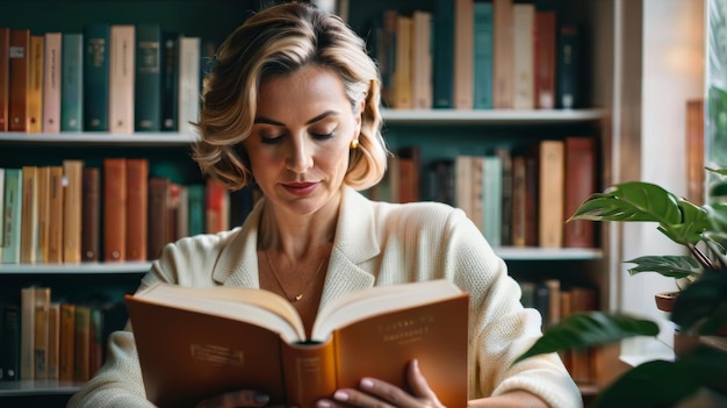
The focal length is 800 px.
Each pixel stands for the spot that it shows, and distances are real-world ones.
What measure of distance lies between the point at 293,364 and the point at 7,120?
1.56 metres

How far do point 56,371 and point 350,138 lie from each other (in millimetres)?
1289

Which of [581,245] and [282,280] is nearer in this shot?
[282,280]

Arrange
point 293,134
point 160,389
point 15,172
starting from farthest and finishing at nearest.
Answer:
point 15,172 → point 293,134 → point 160,389

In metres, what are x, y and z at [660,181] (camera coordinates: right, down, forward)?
(0.80, -0.06, 2.17)

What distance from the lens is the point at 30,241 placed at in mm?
2182

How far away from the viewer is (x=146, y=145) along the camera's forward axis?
94.6 inches

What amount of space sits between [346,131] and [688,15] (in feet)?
4.06

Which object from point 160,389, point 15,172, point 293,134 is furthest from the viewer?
point 15,172

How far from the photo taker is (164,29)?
2.49 meters

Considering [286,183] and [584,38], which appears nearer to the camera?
[286,183]

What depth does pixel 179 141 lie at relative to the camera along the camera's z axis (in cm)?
222

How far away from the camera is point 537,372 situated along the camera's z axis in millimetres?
1215

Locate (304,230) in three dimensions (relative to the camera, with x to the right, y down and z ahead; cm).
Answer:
(-11, 5, 156)

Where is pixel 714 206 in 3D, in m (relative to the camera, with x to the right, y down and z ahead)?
(0.35, 0.00, 0.79)

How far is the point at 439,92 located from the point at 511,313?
1077 mm

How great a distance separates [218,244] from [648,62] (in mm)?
1271

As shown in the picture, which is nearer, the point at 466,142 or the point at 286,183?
the point at 286,183

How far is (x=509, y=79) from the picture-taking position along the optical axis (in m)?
2.30

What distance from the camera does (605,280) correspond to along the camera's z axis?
230 cm

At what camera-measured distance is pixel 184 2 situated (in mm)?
2502

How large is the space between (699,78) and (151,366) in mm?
1698

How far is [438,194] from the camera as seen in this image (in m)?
2.34
